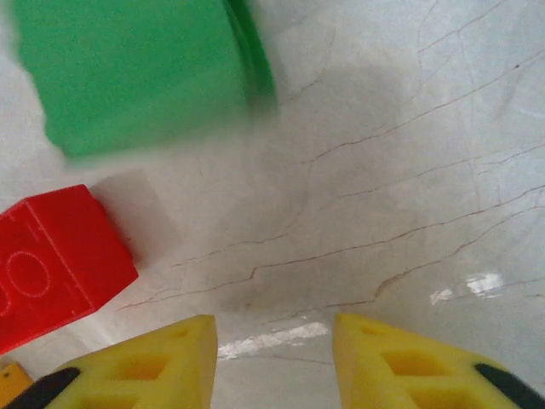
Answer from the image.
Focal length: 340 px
gripper aim correction toward the red studded plastic brick at pixel [51, 256]: left: 2in / up: 1in
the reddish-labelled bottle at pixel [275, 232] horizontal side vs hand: not visible
